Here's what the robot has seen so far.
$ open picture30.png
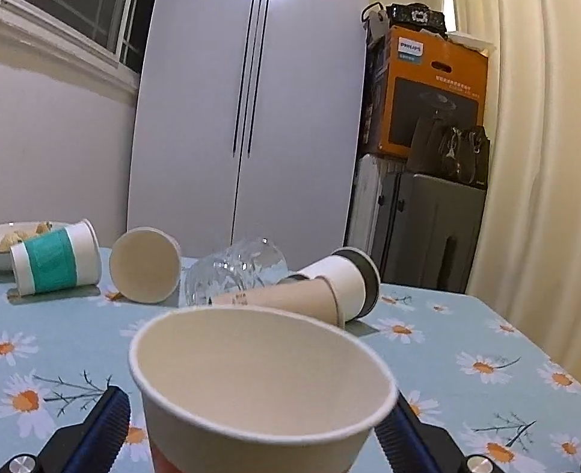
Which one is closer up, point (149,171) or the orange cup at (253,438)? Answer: The orange cup at (253,438)
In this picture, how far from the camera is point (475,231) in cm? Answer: 115.6 cm
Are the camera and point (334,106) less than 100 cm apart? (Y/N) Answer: N
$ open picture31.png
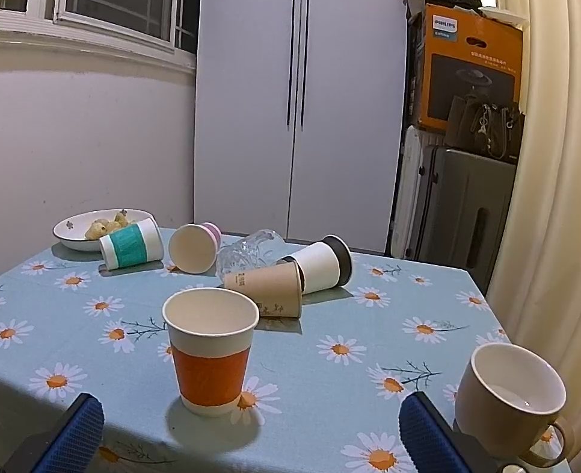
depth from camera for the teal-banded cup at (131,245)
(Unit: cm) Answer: 52.8 cm
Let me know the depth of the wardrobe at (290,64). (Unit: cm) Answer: 162.8 cm
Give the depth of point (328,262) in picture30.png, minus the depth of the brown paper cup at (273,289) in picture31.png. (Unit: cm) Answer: -5.8 cm
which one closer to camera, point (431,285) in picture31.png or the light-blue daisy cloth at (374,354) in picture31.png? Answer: The light-blue daisy cloth at (374,354) in picture31.png
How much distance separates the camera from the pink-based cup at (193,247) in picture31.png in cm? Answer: 54.1 cm
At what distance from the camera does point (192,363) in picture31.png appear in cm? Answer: 25.6 cm
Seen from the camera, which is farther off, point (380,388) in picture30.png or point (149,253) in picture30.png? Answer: Point (149,253) in picture30.png
